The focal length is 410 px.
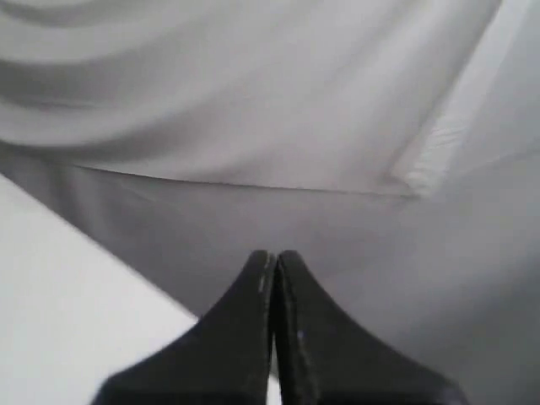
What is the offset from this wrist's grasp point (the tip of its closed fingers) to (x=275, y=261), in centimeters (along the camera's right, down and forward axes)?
(0.0, -1.4, -1.0)

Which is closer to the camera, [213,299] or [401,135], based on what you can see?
[401,135]

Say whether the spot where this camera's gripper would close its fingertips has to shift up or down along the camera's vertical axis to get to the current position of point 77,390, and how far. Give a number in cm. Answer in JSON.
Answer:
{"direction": "down", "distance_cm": 21.0}

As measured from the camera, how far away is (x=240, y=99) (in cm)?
99.8

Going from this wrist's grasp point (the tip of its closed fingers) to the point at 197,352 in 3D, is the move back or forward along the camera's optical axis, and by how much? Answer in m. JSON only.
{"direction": "back", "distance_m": 0.054}

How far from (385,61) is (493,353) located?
0.681m

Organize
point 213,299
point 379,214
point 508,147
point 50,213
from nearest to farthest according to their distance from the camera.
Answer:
point 50,213 → point 508,147 → point 379,214 → point 213,299

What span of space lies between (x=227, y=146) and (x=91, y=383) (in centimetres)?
63.1

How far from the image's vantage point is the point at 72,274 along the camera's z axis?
65.2 cm

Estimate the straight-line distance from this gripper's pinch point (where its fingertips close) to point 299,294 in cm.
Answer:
3.4

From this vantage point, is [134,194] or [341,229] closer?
[341,229]

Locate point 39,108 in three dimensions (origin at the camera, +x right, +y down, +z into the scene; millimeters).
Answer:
(-641, -215, 1171)

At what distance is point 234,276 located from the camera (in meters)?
1.093

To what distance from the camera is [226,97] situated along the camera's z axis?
1006 millimetres

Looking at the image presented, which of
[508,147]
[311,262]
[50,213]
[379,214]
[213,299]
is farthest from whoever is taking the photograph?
[213,299]

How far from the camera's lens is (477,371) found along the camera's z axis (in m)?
0.943

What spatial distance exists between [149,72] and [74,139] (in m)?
0.305

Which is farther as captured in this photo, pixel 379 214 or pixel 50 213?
pixel 379 214

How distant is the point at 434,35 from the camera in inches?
33.09

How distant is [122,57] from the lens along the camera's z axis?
106.7 centimetres

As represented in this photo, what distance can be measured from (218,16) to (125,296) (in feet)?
2.154

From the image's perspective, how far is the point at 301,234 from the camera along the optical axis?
1.012 m

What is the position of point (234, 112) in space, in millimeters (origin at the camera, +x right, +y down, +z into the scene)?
(-83, -177, 1008)

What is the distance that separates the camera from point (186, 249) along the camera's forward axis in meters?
1.126

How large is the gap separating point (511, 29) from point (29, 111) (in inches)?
47.18

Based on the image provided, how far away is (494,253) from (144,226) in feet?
2.839

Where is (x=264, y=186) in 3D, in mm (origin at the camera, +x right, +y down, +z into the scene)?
(-12, 1, 1020)
